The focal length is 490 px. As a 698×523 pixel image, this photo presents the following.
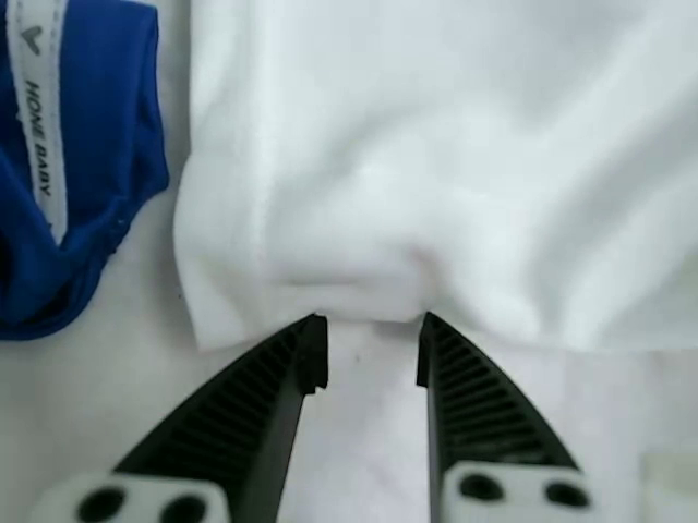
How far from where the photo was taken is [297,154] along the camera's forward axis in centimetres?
12.9

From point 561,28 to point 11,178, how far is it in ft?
0.442

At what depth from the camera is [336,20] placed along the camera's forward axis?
125mm

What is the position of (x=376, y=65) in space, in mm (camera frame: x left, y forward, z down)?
(-7, 126, -50)

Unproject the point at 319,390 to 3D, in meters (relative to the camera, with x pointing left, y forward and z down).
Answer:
(0.009, 0.142, 0.037)

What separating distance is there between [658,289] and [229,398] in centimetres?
10.9

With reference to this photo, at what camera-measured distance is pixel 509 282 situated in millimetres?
130

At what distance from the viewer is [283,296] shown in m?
0.139

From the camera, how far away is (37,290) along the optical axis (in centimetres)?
11.2

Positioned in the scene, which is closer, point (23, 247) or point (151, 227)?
point (23, 247)

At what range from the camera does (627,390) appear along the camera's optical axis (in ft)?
0.441

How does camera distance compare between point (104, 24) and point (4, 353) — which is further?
point (4, 353)

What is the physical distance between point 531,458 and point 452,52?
0.095 metres

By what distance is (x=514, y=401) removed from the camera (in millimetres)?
103

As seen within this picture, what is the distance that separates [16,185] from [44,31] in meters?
0.035

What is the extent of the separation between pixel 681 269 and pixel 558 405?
1.87 inches

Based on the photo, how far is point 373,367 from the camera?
14.0 cm

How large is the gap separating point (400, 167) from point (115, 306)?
9.1 cm

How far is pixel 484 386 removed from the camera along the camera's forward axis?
4.29 inches

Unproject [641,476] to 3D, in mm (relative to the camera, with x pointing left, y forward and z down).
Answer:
(-82, 138, 60)
